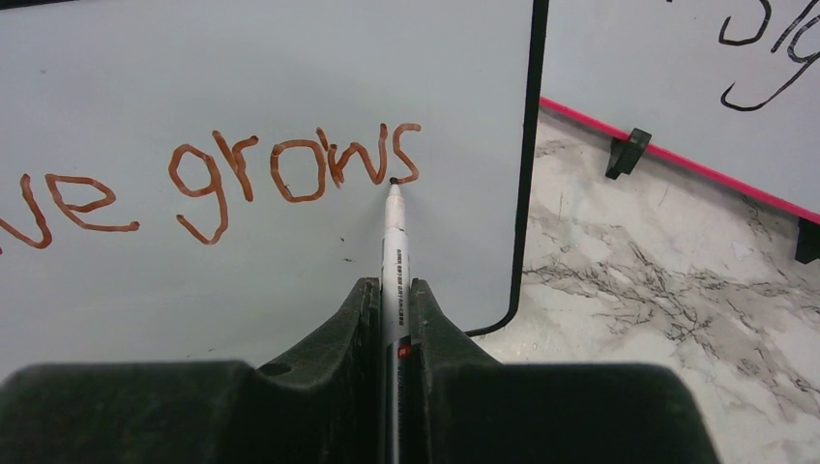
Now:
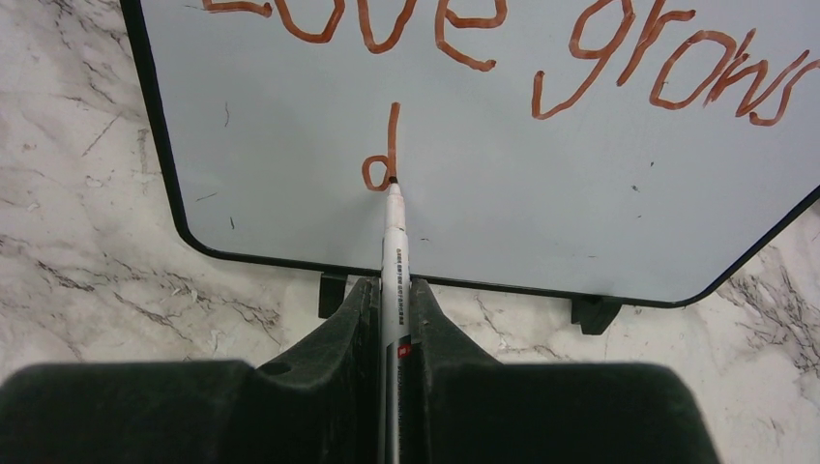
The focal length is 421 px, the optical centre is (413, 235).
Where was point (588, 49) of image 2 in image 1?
[199, 189]
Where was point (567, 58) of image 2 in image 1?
[189, 199]
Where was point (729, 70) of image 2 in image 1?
[331, 159]
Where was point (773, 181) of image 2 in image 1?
[465, 215]
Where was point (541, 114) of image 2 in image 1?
[209, 240]
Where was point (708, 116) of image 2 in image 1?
[351, 192]
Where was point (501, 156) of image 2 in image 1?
[209, 277]
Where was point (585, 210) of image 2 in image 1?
[322, 289]
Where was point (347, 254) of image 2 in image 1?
hidden
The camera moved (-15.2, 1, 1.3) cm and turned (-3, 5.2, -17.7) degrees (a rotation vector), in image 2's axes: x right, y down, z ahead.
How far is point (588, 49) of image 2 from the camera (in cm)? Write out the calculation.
Same point in image 1: (199, 189)
Lens distortion: small
Corrected for the turn = (199, 189) rotated by (3, -5.2, 17.7) degrees = (176, 91)
Disparity in x = 176 - 588 = -412 px
Pixels from centre = 176 - 413 = -237 px
Depth = (focal length × move right - pixels from centre × move ahead) / disparity = (421 × (-15.2) - (-237) × 1.3) / (-412) = (-6399.2 - (-308.1)) / (-412) = -6091.1 / (-412) = 14.8 cm
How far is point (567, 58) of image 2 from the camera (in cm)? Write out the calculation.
Same point in image 1: (189, 199)
Lens distortion: small
Corrected for the turn = (189, 199) rotated by (3, -5.2, 17.7) degrees = (162, 97)
Disparity in x = 162 - 567 = -405 px
Pixels from centre = 162 - 413 = -251 px
Depth = (focal length × move right - pixels from centre × move ahead) / disparity = (421 × (-15.2) - (-251) × 1.3) / (-405) = (-6399.2 - (-326.3)) / (-405) = -6072.9 / (-405) = 15.0 cm
